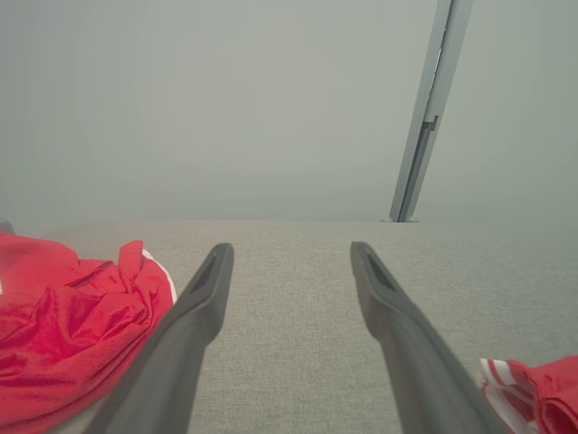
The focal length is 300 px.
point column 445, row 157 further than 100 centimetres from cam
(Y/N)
N.
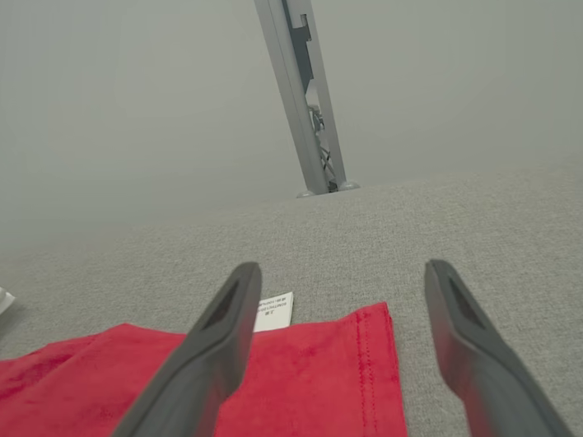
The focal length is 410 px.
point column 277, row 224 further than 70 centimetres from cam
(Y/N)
N.
